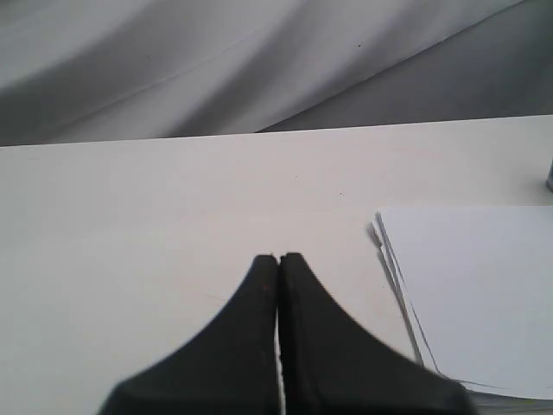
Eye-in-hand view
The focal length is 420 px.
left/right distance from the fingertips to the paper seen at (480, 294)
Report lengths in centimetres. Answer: right: 17.7
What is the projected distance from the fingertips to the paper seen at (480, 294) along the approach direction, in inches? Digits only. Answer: 8.5
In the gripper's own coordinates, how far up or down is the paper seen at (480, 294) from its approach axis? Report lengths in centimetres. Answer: down: 14.5
